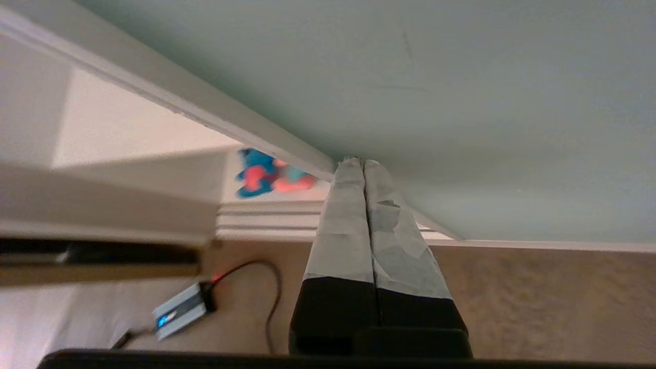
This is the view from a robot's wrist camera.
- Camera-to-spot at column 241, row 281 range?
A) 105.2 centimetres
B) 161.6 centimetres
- A) 105.2 centimetres
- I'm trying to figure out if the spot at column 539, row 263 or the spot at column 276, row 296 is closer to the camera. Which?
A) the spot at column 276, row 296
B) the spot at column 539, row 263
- B) the spot at column 539, row 263
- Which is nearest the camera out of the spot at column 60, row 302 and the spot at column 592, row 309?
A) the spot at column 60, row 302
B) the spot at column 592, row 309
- B) the spot at column 592, row 309
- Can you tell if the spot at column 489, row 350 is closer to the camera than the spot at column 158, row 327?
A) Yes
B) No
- A) Yes
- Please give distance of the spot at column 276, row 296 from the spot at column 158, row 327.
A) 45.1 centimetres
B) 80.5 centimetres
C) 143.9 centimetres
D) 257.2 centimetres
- A) 45.1 centimetres
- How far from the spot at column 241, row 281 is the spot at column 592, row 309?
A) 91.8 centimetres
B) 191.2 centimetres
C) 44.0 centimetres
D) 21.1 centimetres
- A) 91.8 centimetres
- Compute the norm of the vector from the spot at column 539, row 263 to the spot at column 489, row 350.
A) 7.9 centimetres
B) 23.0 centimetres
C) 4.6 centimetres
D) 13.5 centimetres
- B) 23.0 centimetres
